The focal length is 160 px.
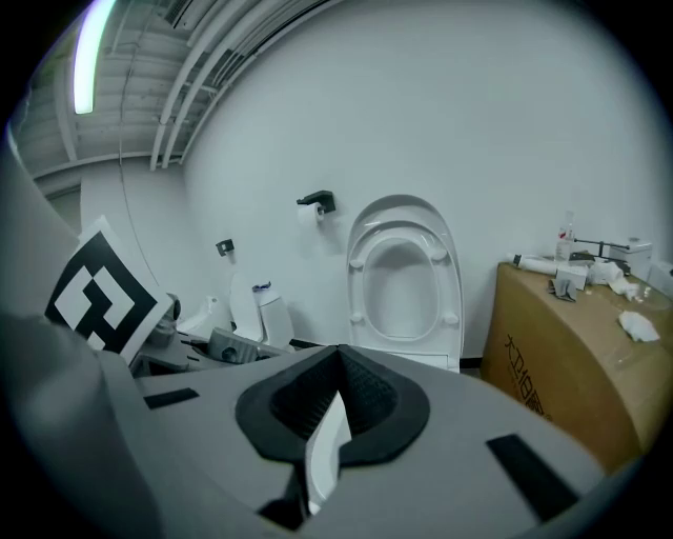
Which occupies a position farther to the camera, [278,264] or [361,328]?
[278,264]

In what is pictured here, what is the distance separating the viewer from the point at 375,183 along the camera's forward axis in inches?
26.94

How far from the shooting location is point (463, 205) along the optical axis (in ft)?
1.777

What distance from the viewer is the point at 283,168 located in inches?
34.51

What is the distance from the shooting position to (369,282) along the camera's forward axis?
0.564 m

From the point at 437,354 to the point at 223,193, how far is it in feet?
6.246

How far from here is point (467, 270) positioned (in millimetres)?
612

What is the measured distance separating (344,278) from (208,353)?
827 mm

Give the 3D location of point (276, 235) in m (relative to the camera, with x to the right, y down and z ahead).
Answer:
(-0.444, -0.231, 1.066)

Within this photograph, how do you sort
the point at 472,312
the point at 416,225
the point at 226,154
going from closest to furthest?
the point at 416,225, the point at 472,312, the point at 226,154

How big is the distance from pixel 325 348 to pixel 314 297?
0.999m

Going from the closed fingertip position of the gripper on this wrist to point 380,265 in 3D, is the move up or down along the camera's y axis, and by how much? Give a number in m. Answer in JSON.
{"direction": "up", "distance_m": 0.061}

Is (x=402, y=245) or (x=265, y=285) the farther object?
(x=265, y=285)

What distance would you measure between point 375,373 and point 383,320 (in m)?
0.519

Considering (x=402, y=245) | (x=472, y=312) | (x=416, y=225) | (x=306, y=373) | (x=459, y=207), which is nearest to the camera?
(x=306, y=373)

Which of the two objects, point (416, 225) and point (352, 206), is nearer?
point (416, 225)

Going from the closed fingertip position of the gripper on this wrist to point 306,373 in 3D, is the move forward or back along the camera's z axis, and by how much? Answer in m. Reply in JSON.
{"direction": "back", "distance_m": 0.034}

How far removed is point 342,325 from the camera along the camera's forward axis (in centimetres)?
104.4

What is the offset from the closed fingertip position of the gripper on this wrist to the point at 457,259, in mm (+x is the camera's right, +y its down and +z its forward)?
(344, -77, 283)

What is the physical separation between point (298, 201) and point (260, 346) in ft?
2.622

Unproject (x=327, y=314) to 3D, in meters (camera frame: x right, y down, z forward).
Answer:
(-0.079, 0.320, 1.071)

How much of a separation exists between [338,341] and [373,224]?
3.105ft

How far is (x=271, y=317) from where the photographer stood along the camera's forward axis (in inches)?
35.51

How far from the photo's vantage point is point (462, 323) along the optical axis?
0.382 metres

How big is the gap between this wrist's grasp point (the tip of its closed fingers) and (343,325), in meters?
0.996

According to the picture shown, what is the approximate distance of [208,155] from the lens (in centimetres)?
119.4

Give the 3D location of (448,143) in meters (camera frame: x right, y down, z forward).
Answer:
(0.455, -0.517, 0.481)
